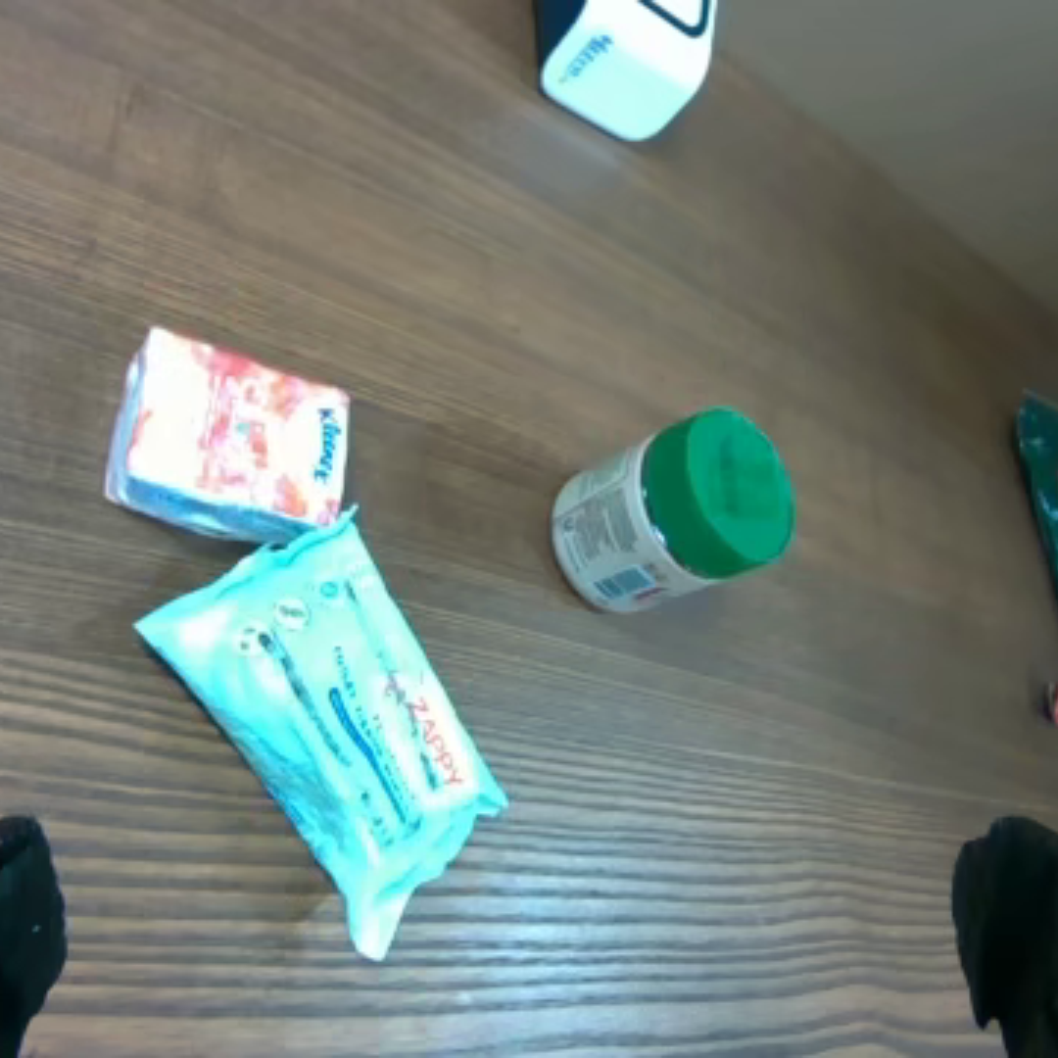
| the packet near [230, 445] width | 2.8 inches. |
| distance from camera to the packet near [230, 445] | 12.0 inches. |
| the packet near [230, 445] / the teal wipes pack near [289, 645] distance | 2.6 inches. |
